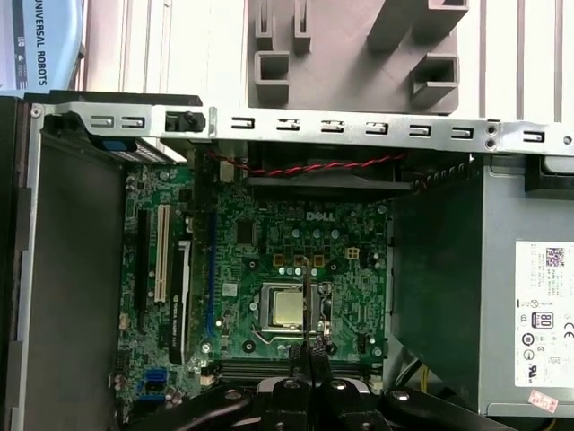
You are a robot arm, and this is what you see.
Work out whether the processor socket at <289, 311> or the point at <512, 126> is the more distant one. processor socket at <289, 311>
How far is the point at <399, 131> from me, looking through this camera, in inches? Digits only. 6.9
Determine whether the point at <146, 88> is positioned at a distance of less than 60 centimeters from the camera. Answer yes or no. yes
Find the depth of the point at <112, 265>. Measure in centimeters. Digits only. 30.8
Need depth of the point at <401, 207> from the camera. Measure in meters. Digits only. 0.320
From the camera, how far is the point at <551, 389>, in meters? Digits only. 0.188
